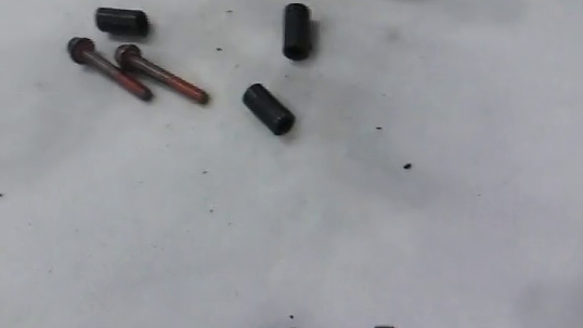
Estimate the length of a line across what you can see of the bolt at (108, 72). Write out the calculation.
Physical size ≈ 6.8 cm
Endpoints: (70, 40), (140, 99)
Apparent size = √((140 - 70)² + (99 - 40)²) = 92 px
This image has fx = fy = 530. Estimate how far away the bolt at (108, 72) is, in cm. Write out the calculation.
Distance = focal length · physical size / apparent size = 530 · 6.8 / 92 = 39.2 cm
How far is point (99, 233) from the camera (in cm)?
35.5
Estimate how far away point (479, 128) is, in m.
0.334
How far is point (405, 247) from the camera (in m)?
0.318
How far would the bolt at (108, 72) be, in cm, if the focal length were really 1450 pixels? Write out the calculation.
Distance = focal length · physical size / apparent size = 1450 · 6.8 / 92 = 107.2 cm
